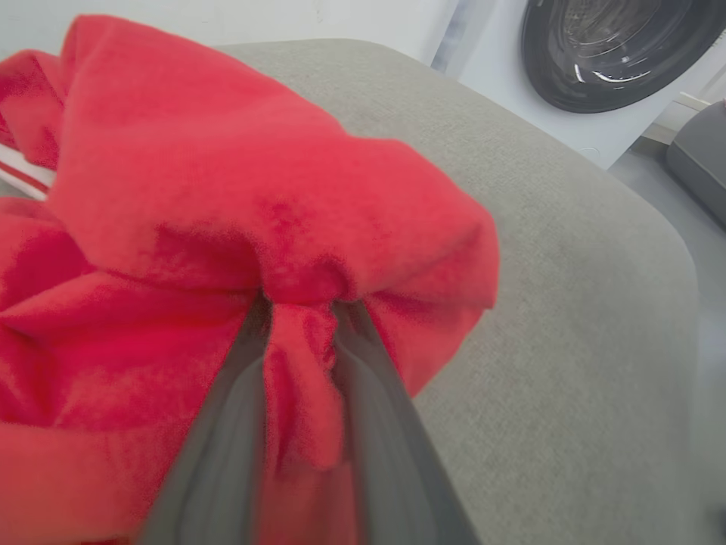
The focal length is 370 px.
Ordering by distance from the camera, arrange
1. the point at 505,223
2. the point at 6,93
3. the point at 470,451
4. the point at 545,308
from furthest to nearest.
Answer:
1. the point at 505,223
2. the point at 545,308
3. the point at 470,451
4. the point at 6,93

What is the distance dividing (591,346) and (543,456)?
91 mm

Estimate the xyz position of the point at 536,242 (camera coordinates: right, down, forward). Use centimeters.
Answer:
(12.6, -2.2, 28.4)

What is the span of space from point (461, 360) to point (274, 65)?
0.324 meters

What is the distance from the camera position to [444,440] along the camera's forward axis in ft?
0.511

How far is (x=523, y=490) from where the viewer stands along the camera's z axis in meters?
0.159

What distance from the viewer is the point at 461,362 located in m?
0.183

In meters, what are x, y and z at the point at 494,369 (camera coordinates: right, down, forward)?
(0.064, 0.048, 0.191)

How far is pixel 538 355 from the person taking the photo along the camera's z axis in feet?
0.692

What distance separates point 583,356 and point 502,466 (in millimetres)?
99

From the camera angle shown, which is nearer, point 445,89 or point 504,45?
point 445,89

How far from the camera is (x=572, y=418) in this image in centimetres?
19.4

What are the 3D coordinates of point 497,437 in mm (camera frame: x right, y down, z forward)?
(58, 72, 168)

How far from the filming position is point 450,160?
32.0cm

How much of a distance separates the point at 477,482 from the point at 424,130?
0.294 m

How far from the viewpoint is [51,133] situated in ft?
0.374

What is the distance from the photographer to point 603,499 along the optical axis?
0.172 metres

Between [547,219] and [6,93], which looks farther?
[547,219]

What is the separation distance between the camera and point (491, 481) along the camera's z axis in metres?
0.155

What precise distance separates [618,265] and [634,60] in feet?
2.769

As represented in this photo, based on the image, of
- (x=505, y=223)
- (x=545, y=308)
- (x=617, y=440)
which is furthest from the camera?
(x=505, y=223)

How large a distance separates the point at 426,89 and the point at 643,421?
0.388 metres
